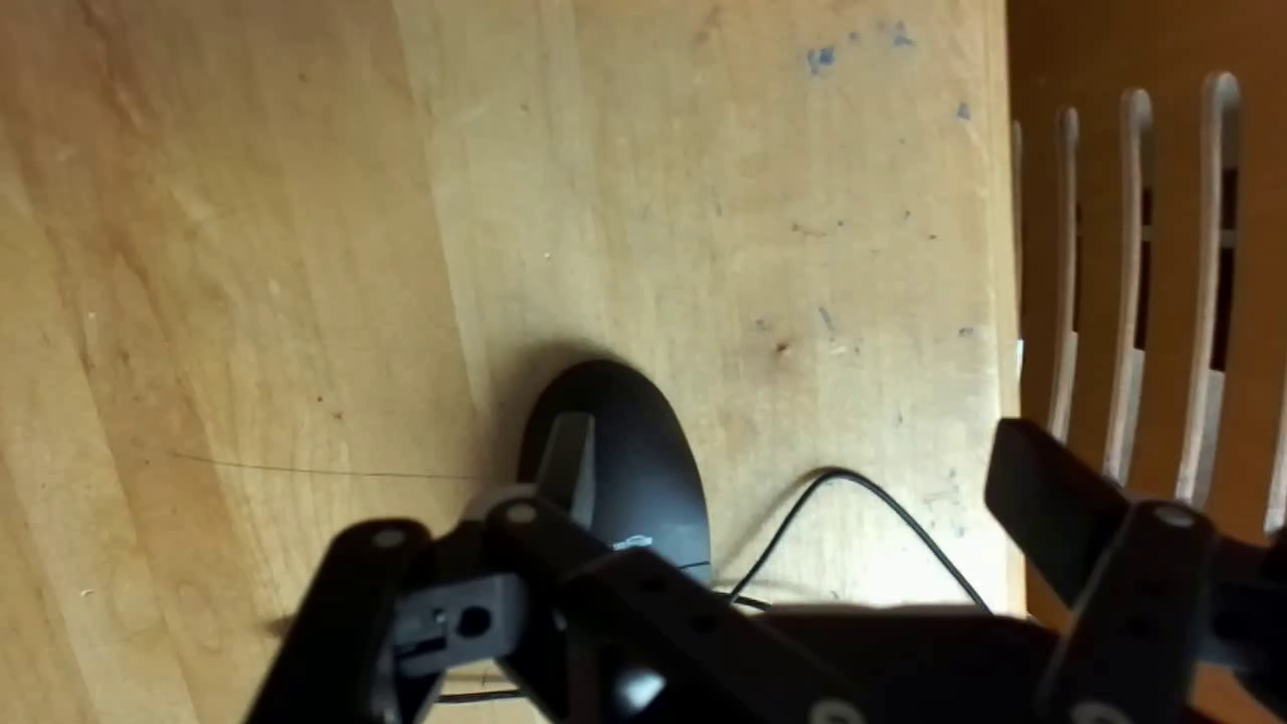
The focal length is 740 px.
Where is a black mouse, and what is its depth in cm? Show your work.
Pixel: (636, 501)
Endpoints: (539, 396), (708, 521)
Span in pixels = sqrt((708 - 539)^2 + (521 - 396)^2) = 210 px
Real span ≈ 6.6 cm
Depth = focal length * real span / span in pixels = 740 * 6.6 / 210 = 23.3 cm
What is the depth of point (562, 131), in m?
0.225
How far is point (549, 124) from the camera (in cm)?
22.4
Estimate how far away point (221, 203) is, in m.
0.219
